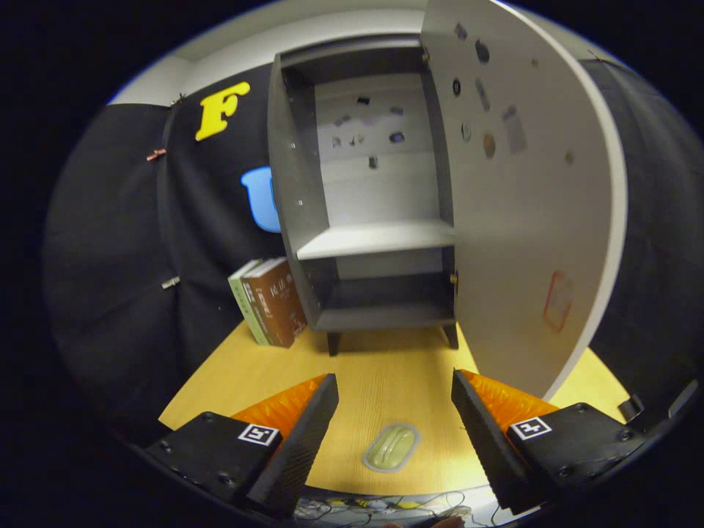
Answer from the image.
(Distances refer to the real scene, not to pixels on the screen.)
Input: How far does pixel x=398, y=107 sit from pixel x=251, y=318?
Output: Pixel x=251, y=318 and pixel x=398, y=107 are 85.2 centimeters apart.
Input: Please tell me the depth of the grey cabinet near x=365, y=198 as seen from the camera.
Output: The grey cabinet near x=365, y=198 appears at a camera distance of 71.3 centimeters.
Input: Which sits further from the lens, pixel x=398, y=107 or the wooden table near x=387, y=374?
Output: Given the wooden table near x=387, y=374 and pixel x=398, y=107, the farther one from the lens is pixel x=398, y=107.
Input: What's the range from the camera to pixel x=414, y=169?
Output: Seen from the camera, pixel x=414, y=169 lies at a depth of 65.2 centimeters.
